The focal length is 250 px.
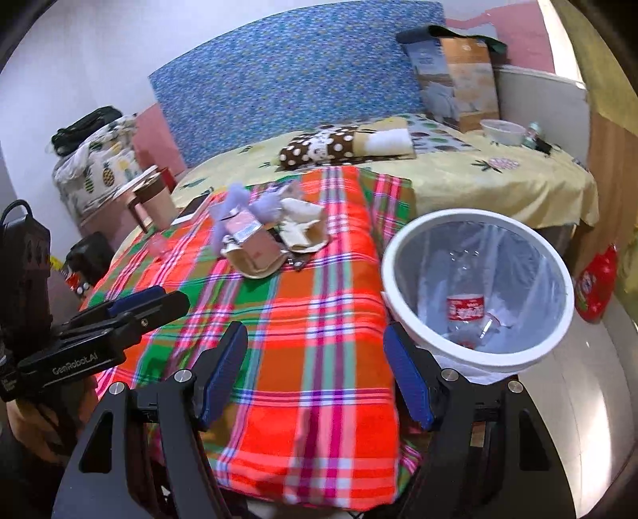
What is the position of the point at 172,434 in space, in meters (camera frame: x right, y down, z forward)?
(-0.039, 0.048, 0.048)

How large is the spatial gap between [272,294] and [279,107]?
1388 mm

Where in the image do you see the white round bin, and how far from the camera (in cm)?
(402, 256), 29.0 cm

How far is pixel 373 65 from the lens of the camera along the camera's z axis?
3.391ft

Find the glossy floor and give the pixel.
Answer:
(577, 399)

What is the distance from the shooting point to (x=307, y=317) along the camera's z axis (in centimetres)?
22.8

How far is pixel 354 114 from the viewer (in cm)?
125.4

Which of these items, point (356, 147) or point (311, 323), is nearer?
point (311, 323)

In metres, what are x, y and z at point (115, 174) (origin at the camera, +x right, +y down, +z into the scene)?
(-0.985, -0.450, 0.865)

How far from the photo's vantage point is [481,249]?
0.297 metres

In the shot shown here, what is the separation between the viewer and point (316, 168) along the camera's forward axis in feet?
2.619

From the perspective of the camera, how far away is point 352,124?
47.29 inches

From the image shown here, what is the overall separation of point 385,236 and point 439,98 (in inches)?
41.26

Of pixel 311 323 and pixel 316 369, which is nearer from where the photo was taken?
pixel 316 369

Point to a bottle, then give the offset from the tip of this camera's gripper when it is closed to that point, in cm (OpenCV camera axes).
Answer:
(464, 310), offset (20.3, 2.4, 15.0)

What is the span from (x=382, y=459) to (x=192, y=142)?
178.6cm

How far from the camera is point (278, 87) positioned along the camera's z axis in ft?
3.789

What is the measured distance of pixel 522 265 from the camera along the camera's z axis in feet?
0.815

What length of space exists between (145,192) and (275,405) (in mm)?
554

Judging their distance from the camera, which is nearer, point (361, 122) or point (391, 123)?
point (391, 123)
